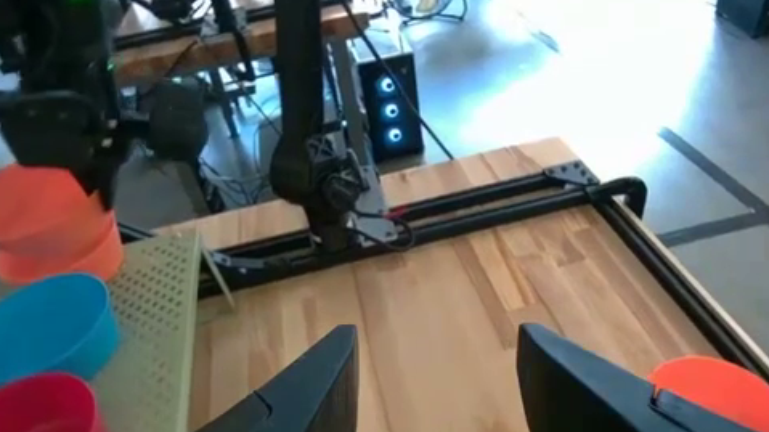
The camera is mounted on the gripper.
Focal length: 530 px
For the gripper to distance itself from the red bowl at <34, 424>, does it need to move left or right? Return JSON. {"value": "right"}
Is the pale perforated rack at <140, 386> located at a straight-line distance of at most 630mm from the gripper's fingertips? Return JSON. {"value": true}
